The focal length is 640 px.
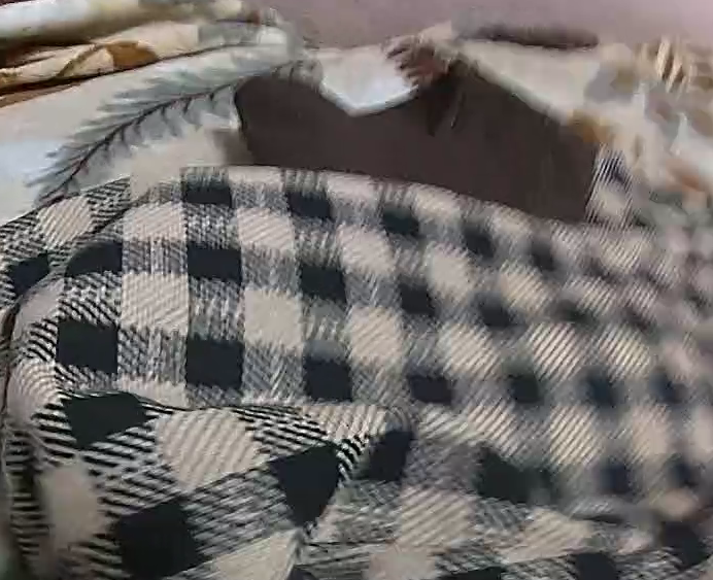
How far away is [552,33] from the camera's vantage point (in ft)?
1.647

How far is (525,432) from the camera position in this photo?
15.9 cm

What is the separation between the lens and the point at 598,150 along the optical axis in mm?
304

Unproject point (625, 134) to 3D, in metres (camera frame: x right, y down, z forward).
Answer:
(0.198, -0.117, 0.421)

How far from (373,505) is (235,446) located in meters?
0.040

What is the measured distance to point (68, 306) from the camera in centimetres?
12.7

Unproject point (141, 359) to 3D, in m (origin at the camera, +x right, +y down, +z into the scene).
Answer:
(-0.045, 0.014, 0.128)

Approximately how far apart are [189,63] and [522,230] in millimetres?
241

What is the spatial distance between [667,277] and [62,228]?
0.216m

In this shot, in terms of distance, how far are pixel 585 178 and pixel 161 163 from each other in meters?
0.198

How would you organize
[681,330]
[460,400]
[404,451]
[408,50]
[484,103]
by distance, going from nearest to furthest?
1. [404,451]
2. [460,400]
3. [681,330]
4. [484,103]
5. [408,50]

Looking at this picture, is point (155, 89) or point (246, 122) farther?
point (155, 89)

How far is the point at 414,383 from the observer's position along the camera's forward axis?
0.155m

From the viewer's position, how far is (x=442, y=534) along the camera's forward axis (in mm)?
132

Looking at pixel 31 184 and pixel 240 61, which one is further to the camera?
pixel 240 61

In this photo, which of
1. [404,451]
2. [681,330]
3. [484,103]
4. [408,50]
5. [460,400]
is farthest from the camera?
[408,50]

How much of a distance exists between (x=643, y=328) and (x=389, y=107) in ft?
0.602

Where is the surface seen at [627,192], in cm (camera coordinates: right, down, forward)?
(13.8, -5.3, 29.6)

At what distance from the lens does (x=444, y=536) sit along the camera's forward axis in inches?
5.19

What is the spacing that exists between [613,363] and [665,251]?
0.295ft

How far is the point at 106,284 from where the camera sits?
0.135 m

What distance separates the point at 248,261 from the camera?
158 mm

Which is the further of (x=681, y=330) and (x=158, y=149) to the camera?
(x=158, y=149)
